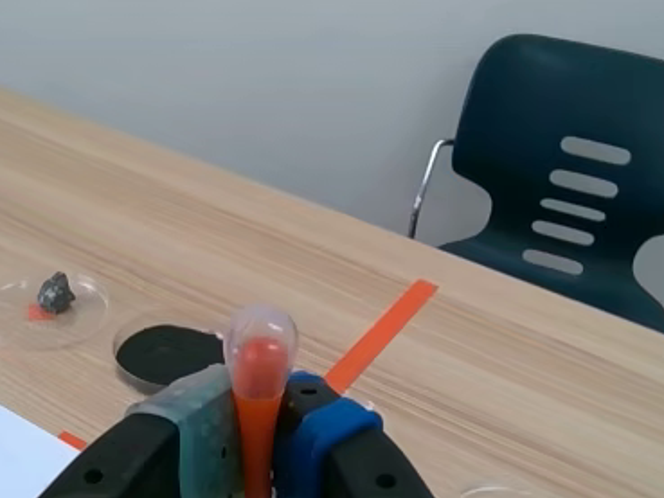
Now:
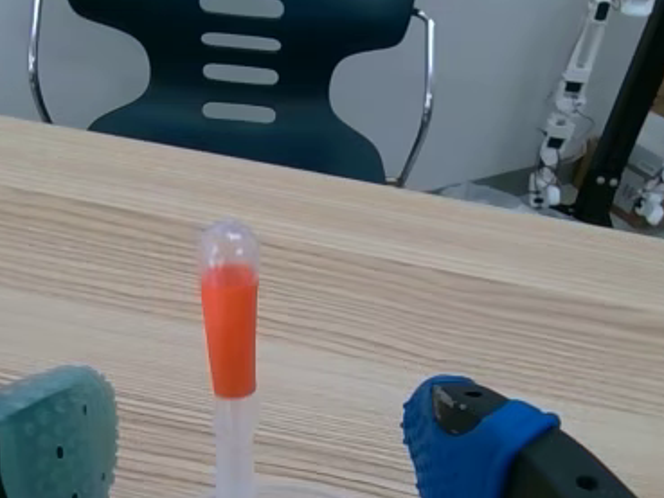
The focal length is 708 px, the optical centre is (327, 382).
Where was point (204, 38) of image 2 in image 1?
[542, 202]
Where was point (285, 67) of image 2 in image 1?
[602, 234]
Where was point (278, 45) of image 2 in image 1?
[602, 217]
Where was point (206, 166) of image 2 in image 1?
[625, 328]
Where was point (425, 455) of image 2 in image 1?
on the gripper
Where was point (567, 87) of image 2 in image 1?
out of view
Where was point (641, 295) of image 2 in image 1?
out of view
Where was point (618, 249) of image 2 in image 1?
out of view
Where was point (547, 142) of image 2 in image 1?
out of view
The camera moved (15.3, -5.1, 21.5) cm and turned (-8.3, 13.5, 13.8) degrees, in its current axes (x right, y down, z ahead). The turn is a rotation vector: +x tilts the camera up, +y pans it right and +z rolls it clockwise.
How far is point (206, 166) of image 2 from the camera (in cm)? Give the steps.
Match in image 1: (625, 328)
Lens distortion: small
With the camera's turn undone = (625, 328) rotated by (8.3, -13.5, -13.8) degrees = (418, 182)
Disparity in x = 418 - 206 = 212 px
Pixels from centre = 418 - 327 = 91 px
Depth = (focal length · move right - pixels from centre · move ahead) / disparity = (708 · 15.3 - 91 · 21.5) / 212 = (10832.4 - 1956.5) / 212 = 8875.9 / 212 = 41.9 cm
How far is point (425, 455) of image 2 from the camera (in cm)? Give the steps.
Match in image 1: it moves with the camera, so can't triangulate
Depth by eye ≈ 13.2 cm
